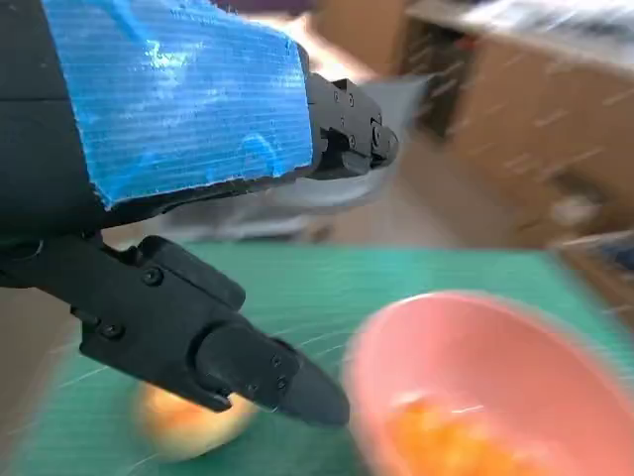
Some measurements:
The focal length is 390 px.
Which is closer to where the photo was taken from, the point at <437, 304> or the roll seen at <183, 427>?
1. the point at <437, 304> 2. the roll seen at <183, 427>

2.

Given the point at <173, 420> and the point at <496, 313>, return the one farther from the camera.
1. the point at <496, 313> 2. the point at <173, 420>

1.

How far back from the lens is the bowl seen at <466, 338>?
1. 3495 millimetres 2. 723 millimetres 3. 1590 millimetres 4. 329 millimetres

4.

Tell me if the bread seen at <446, 436> is nearer to the camera than 200 millimetres.
1. No 2. Yes

1.

Could you tell me how far apart the bread seen at <446, 436> and the point at <173, 420> really are?
1. 67 millimetres 2. 199 millimetres 3. 138 millimetres 4. 96 millimetres

2.

Any idea how far the roll seen at <183, 427> is from the bowl seen at <466, 338>?
1. 231 millimetres 2. 485 millimetres 3. 2133 millimetres 4. 1017 millimetres

1.

How far away from the viewer does the point at <295, 429> sit?
1. 2162 millimetres 2. 589 millimetres 3. 1129 millimetres 4. 308 millimetres

4.

Of the point at <611, 107> and the point at <535, 410>, which one is farther from the camera?
1. the point at <611, 107> 2. the point at <535, 410>

1.

